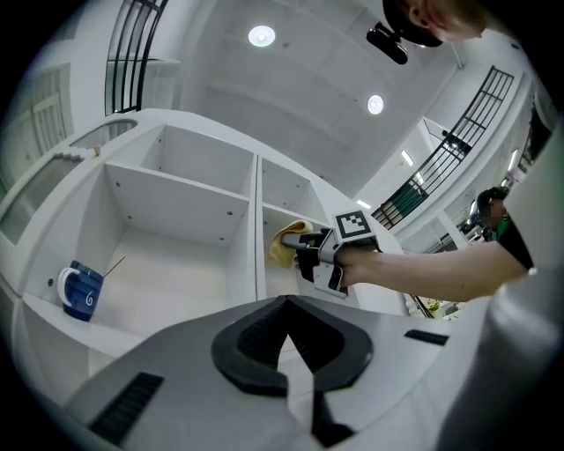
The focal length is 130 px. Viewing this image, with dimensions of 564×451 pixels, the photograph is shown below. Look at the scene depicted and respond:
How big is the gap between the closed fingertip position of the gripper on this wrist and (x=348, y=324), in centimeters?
5.9

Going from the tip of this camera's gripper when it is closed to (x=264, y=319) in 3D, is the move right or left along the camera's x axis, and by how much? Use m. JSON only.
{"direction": "left", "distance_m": 0.020}

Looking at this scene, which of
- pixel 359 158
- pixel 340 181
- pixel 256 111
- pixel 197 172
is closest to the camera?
pixel 197 172

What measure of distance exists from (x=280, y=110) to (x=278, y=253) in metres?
3.77

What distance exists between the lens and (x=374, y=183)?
396.1 cm

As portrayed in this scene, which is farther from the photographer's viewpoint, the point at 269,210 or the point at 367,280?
the point at 269,210

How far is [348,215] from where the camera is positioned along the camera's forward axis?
0.754 feet

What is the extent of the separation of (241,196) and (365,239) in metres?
0.27

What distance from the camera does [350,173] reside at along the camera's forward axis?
4.15m

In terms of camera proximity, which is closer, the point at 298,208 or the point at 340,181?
the point at 298,208

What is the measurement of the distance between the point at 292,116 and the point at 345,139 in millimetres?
1761

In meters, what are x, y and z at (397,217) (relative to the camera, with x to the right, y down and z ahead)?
(3.200, -0.319, 3.065)

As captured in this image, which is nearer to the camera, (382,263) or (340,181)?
(382,263)

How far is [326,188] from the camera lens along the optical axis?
140.2 cm

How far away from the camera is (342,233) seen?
213 millimetres

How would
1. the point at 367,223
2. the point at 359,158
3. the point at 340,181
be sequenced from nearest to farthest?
the point at 367,223, the point at 359,158, the point at 340,181

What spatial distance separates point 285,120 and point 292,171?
337.8 centimetres

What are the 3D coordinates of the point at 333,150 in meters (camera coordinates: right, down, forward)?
(1.546, -2.447, 3.662)

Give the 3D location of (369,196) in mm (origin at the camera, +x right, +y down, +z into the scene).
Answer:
(3115, -1150, 4286)

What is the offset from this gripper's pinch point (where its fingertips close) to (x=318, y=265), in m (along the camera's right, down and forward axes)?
(0.058, 0.018, 0.136)

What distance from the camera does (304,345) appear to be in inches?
3.10

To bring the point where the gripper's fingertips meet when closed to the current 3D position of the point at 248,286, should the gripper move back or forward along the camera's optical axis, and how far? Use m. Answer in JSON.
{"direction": "forward", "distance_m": 0.086}

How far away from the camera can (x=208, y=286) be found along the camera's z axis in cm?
35.6

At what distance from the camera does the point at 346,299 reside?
1.068ft

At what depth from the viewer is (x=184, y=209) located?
29.5 cm

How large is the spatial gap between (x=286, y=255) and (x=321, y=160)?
4410 mm

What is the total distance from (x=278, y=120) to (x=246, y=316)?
3.93m
